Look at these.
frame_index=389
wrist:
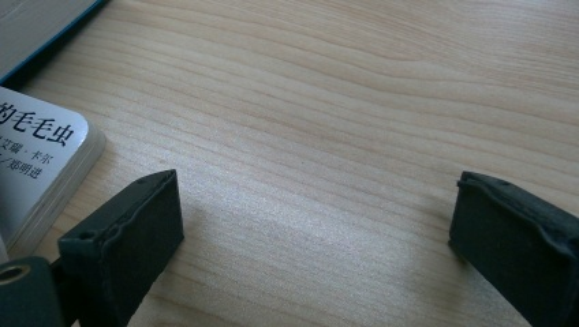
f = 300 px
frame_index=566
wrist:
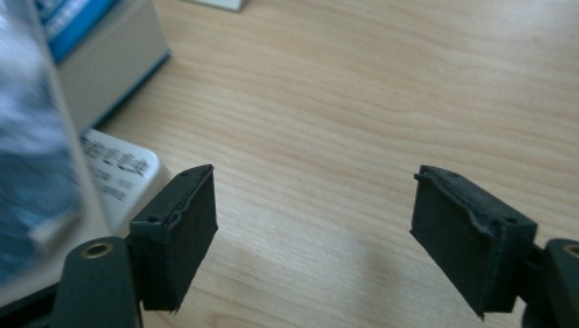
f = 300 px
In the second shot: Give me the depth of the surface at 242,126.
Roughly 6.2 in.

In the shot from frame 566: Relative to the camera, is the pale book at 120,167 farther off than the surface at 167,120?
Nope.

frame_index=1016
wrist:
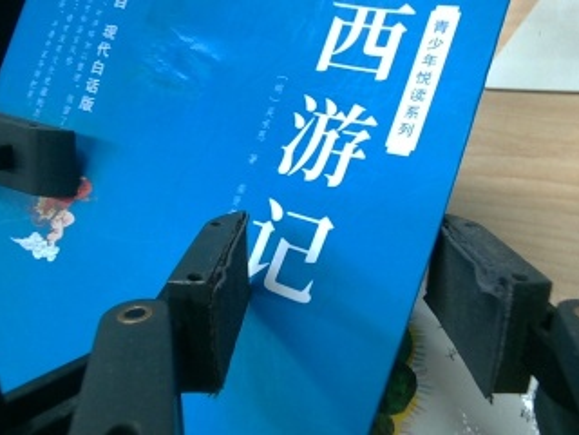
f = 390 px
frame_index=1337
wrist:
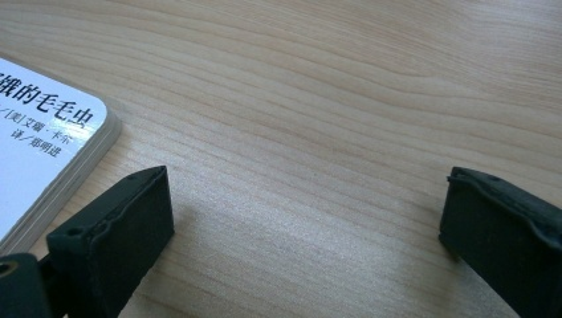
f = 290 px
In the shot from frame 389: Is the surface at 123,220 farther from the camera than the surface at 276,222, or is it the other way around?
The surface at 276,222.

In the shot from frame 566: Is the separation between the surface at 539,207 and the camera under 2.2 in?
Nope.

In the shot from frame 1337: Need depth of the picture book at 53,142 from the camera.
Roughly 3.9 in.

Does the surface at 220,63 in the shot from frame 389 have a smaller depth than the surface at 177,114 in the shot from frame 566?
Yep.

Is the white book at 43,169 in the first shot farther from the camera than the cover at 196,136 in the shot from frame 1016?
Nope.

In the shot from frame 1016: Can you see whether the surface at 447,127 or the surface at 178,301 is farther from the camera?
The surface at 447,127.

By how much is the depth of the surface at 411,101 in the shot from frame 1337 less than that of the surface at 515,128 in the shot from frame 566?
1.4 in.

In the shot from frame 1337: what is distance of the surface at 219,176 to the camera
Roughly 4.2 in.

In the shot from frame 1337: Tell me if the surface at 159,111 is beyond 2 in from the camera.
Yep.

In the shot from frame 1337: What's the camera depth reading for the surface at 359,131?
Roughly 4.5 in.

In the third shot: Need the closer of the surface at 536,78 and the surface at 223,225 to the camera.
The surface at 223,225.

